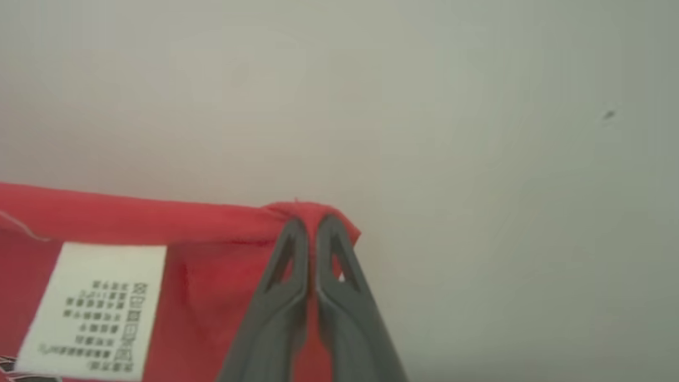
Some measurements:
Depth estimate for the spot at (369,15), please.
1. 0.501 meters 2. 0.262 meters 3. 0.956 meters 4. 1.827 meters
2.
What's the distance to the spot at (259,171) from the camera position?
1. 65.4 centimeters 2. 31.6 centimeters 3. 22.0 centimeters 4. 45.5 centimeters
2.
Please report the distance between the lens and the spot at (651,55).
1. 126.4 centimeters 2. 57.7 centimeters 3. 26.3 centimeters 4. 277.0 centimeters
3.
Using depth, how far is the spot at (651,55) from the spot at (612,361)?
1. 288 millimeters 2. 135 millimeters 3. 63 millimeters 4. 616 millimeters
1.
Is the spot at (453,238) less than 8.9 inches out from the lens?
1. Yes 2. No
2.
